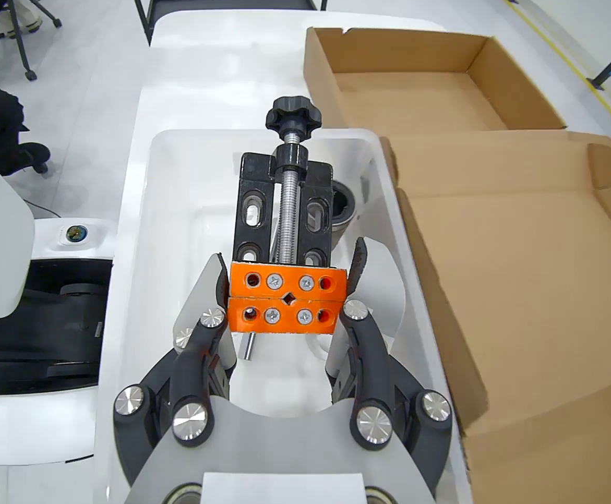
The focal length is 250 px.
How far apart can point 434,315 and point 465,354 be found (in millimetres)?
31

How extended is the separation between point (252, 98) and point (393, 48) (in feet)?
0.800

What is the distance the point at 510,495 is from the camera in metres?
0.215

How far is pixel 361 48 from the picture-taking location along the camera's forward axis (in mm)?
386

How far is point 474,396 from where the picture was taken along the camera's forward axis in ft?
0.509

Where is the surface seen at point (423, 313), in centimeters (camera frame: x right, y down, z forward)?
(8.0, 4.4, 17.6)

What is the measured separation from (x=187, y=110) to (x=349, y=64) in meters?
0.265

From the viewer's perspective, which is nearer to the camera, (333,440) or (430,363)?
(333,440)

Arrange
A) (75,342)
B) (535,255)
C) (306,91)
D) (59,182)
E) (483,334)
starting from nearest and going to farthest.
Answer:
(483,334), (535,255), (306,91), (75,342), (59,182)

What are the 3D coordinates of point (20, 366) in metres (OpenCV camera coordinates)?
(-0.605, 0.242, 0.464)

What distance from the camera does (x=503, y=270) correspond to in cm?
24.1

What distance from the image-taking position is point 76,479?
2.076 ft

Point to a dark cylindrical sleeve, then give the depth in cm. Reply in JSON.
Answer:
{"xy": [345, 203], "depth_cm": 23.4}

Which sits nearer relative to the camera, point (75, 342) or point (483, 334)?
point (483, 334)

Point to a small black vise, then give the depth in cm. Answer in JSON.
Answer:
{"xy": [286, 229], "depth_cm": 11.7}

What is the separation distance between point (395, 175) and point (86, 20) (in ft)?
8.171

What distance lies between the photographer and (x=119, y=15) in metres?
1.520

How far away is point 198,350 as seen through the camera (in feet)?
0.251

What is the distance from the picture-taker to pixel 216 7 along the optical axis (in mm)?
1055
